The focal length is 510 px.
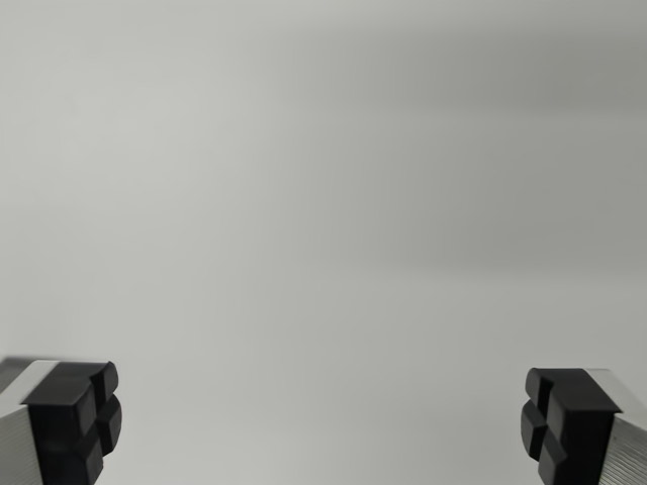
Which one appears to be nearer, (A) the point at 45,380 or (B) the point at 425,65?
(A) the point at 45,380

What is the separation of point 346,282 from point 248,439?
0.597ft

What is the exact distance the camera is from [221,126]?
39.2 centimetres

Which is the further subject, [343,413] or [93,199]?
[343,413]

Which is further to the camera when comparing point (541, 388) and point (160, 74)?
point (160, 74)

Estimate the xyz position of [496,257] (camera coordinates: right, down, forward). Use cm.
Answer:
(13.7, 1.1, 42.7)

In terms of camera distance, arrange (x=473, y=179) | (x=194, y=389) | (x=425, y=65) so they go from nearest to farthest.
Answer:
1. (x=425, y=65)
2. (x=473, y=179)
3. (x=194, y=389)

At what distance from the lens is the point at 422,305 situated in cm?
44.0

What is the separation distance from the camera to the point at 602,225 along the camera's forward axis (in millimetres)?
419

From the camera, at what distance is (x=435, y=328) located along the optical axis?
0.447m

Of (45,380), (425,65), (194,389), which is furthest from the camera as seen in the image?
(194,389)

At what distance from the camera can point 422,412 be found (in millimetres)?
474

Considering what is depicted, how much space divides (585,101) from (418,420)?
306 mm

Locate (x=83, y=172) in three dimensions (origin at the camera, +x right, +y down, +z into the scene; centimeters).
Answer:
(-19.4, -5.6, 40.2)

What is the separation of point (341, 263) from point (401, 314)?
0.071 metres

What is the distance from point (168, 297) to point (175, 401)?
4.06 inches

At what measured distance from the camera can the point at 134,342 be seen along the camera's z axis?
44.9 centimetres

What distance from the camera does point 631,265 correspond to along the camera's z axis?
0.429 metres

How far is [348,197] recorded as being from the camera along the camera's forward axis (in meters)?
0.410

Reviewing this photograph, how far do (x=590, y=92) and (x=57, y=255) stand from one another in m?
0.439

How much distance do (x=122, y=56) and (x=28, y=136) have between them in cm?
9.8

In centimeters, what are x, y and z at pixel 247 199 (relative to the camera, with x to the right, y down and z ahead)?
(-6.8, -3.6, 41.0)

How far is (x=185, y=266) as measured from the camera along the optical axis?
42.7cm
